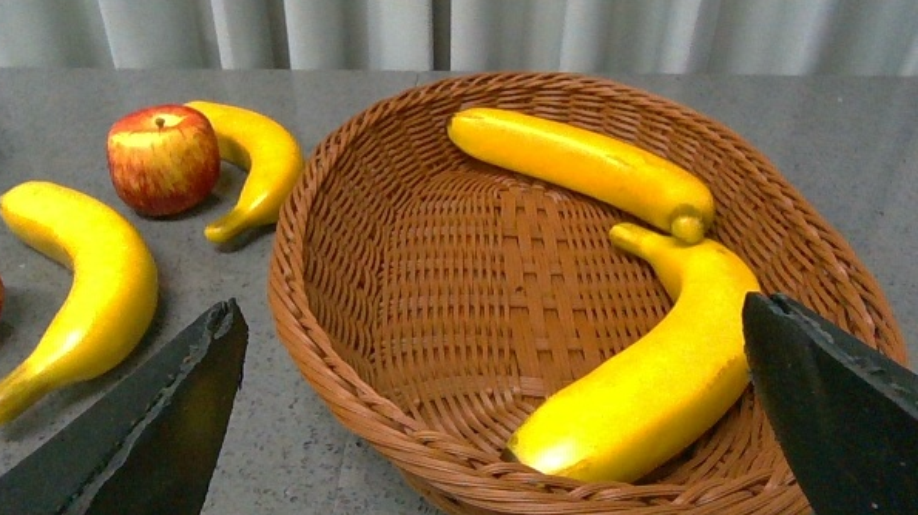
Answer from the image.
please estimate depth for the apple at pixel <162, 148>
I need it in cm. Answer in JSON.
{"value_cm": 38}
How far should the hand move laterally to line up with the apple at pixel <162, 148> in cm? Answer in JSON. Count right as positive.
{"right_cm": -17}
